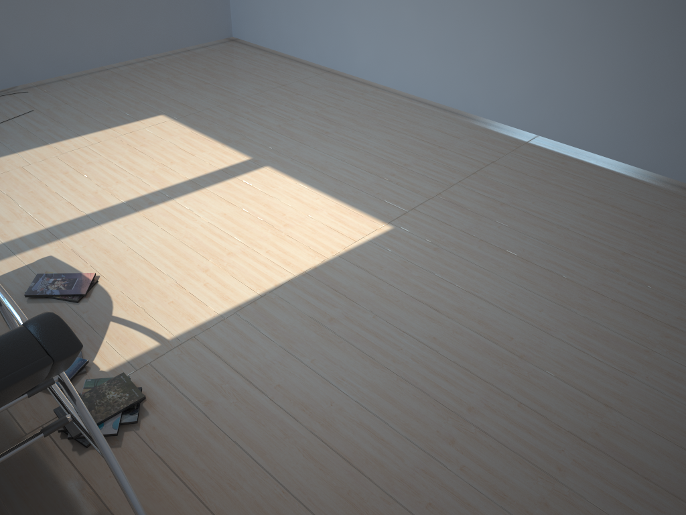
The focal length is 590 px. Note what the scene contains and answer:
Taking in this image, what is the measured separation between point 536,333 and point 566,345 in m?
0.15

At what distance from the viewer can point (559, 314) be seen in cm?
310

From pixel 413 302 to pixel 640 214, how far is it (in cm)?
189

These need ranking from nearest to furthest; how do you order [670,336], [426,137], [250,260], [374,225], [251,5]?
[670,336]
[250,260]
[374,225]
[426,137]
[251,5]

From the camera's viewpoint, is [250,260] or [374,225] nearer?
[250,260]

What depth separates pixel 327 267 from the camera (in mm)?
3396

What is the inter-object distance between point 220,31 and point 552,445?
6.12m

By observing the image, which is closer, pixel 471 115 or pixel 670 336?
pixel 670 336

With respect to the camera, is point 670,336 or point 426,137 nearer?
point 670,336

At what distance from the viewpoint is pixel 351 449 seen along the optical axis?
2.38 m

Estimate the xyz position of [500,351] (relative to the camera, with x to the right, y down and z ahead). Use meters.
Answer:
(0.76, 0.45, 2.87)

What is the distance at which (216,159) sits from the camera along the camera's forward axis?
4.49 m

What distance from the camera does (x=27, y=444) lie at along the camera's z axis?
201 centimetres

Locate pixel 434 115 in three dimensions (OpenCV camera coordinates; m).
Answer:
(0.82, -1.28, 5.33)

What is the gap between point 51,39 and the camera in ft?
18.5

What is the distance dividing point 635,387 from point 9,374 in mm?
2492

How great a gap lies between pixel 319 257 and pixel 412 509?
1637mm

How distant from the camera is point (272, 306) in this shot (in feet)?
10.2

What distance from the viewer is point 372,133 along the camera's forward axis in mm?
4958

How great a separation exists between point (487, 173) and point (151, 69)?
149 inches

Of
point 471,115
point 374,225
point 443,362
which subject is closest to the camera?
point 443,362

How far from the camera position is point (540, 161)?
460cm

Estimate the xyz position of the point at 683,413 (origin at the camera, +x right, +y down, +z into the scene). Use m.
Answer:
(1.48, 0.68, 2.58)
